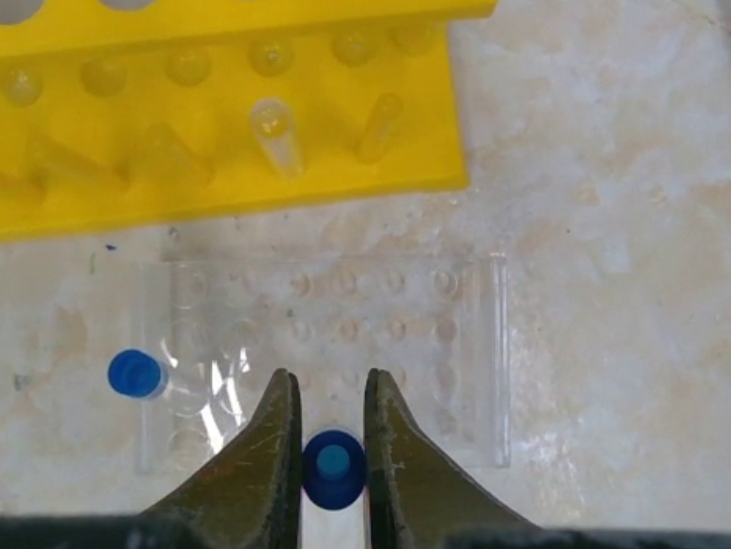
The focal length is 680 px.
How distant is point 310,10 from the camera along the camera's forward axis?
18.3 centimetres

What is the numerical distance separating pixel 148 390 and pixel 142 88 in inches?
5.02

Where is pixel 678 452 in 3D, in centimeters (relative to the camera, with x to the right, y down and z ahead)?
(12.9, 7.3, 27.8)

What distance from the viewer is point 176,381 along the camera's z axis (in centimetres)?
27.0

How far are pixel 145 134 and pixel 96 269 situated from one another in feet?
0.189

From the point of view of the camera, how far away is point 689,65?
0.282 metres

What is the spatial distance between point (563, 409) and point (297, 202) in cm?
13.6

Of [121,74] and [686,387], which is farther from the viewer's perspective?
[686,387]

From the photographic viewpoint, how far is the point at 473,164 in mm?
277

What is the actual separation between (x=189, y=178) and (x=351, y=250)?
0.225 ft

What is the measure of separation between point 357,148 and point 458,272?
0.064 metres

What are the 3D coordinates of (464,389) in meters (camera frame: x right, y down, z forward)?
(0.040, 0.046, 0.275)

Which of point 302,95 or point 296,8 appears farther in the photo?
point 302,95

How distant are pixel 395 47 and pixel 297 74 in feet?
0.127

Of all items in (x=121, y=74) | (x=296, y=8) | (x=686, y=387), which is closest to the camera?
(x=296, y=8)

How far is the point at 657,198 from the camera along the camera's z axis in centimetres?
28.0

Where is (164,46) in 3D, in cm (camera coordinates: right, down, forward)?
(-5.5, -6.2, 18.6)

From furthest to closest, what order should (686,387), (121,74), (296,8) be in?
(686,387), (121,74), (296,8)

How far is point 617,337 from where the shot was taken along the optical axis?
0.278 meters

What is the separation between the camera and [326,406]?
118mm

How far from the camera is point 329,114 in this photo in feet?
0.855

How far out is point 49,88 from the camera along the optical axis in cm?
25.6
